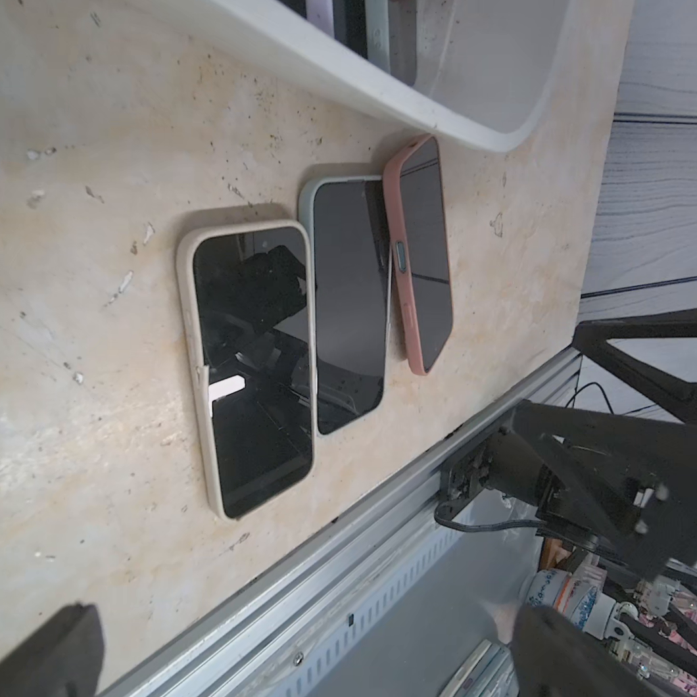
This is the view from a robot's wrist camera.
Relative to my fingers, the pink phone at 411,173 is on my right.
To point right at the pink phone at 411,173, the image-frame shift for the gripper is up.
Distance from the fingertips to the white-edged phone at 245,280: 6.0 in.
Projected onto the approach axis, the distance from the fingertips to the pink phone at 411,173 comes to 9.7 in.
